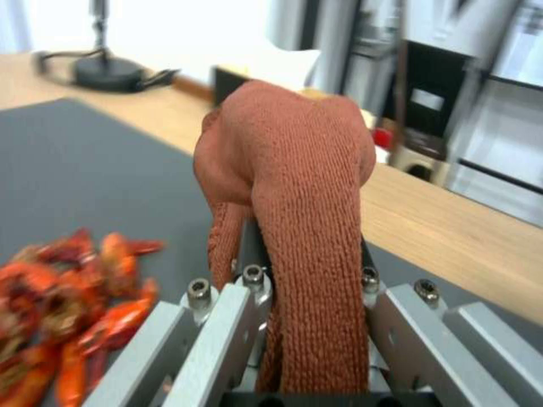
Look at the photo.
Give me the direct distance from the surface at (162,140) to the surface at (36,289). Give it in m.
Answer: approximately 0.286 m
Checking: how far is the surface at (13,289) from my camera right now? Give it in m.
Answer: approximately 0.202 m
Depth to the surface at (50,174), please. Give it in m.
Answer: approximately 0.342 m
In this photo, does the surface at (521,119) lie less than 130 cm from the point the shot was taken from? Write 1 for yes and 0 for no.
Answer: 0
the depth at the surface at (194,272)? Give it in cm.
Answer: approximately 27.1 cm
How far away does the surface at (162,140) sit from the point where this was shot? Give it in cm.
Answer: approximately 45.9 cm
